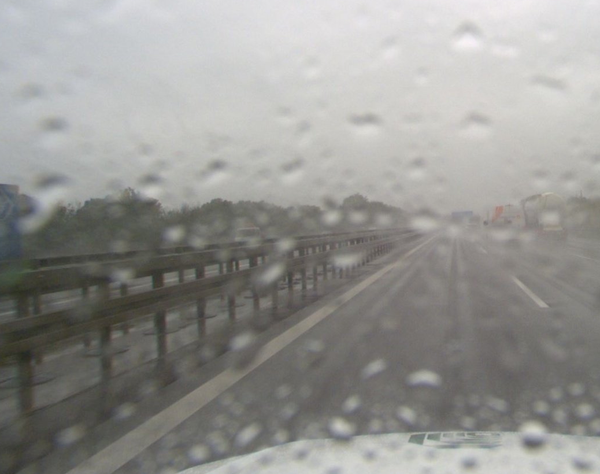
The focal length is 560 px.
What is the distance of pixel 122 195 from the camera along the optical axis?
188ft

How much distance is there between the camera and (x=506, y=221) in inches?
1165

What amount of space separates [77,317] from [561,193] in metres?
41.1

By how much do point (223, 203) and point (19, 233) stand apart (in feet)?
164

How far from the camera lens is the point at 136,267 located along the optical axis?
8.43 metres

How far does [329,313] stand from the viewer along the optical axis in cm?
997

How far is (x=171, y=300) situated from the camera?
28.4ft

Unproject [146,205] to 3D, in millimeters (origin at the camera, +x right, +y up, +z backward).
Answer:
(-13461, 3020, -58774)

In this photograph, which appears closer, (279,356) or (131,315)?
(279,356)

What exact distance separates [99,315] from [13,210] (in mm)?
21316

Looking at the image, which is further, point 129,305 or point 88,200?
point 88,200

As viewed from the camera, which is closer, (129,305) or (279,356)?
(279,356)

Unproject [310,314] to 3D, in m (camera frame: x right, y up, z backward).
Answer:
(0.27, -1.24, -9.39)

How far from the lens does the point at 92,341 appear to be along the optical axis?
775cm

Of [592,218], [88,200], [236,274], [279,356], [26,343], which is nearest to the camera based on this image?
[26,343]

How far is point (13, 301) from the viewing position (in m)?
6.72

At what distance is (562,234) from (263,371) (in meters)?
39.5

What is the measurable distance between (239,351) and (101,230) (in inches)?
1875

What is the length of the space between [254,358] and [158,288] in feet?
7.32

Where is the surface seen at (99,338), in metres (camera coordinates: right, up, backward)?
(-2.35, -1.25, -8.02)

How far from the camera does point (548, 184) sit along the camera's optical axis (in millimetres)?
40922

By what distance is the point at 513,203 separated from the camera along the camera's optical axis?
97.1ft

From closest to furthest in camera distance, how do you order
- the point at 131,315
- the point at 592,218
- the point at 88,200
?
1. the point at 131,315
2. the point at 592,218
3. the point at 88,200
